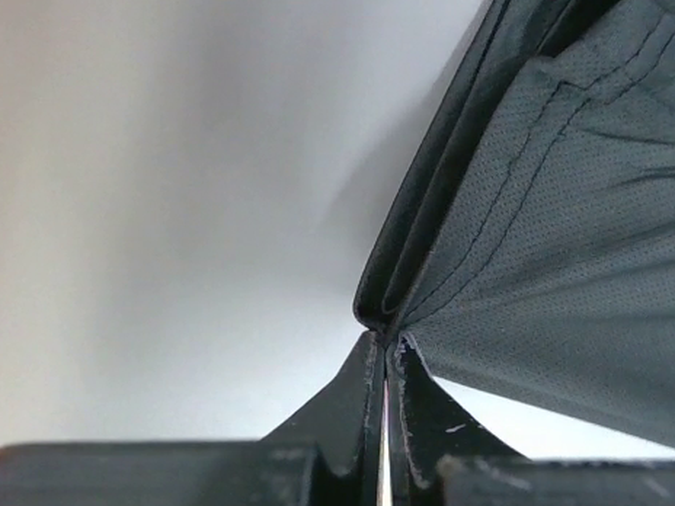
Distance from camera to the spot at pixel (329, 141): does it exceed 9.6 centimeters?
Yep

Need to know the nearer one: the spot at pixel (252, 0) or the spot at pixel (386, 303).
I'd say the spot at pixel (252, 0).

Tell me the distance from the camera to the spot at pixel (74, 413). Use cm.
Looks like 17.6 centimeters.

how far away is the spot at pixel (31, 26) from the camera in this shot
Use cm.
Somewhere near 13.5 centimeters.

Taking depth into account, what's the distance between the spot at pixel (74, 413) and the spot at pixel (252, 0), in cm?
They're about 12.9 centimeters apart.

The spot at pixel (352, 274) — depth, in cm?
Depth: 16.2 centimeters.

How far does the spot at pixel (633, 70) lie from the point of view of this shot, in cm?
Somewhere near 14.2 centimeters.

